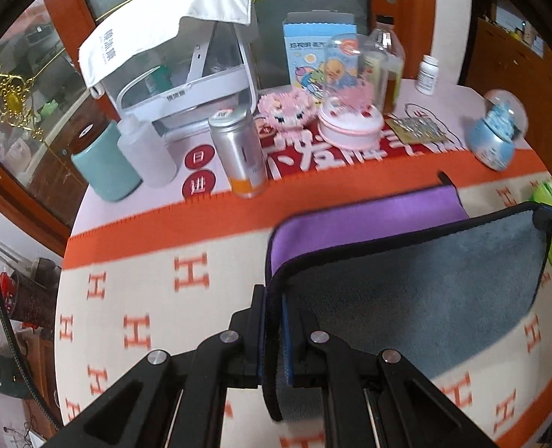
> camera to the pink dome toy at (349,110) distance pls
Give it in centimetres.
Its depth is about 30.5 cm.
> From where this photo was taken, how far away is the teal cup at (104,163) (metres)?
Approximately 0.282 m.
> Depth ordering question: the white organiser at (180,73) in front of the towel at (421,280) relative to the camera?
nope
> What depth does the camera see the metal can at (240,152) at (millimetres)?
248 mm.
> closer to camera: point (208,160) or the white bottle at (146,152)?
Going with the white bottle at (146,152).
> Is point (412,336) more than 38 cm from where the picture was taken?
nope
